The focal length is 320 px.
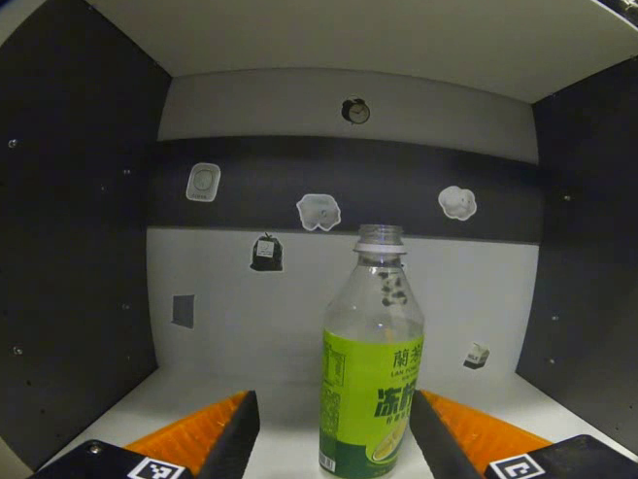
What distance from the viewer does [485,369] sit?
330mm

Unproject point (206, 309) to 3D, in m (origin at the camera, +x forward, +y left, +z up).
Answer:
(0.316, 0.124, -0.085)

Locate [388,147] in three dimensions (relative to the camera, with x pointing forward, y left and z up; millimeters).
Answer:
(316, -74, 114)

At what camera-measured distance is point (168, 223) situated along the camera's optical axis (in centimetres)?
30.9

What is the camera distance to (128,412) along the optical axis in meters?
0.22

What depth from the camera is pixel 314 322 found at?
1.047 feet

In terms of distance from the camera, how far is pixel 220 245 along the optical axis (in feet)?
1.02

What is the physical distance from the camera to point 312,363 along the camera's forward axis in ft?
1.05

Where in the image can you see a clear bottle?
(370,362)

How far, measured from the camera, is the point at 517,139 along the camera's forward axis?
1.059ft

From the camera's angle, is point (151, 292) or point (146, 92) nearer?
point (146, 92)

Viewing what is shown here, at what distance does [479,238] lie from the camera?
0.32 metres

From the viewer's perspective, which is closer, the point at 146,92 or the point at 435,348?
the point at 146,92

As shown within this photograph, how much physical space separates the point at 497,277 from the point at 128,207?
421 millimetres

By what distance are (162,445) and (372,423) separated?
11.6cm

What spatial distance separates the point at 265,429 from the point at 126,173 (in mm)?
310

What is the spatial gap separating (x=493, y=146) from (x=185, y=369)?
19.12 inches
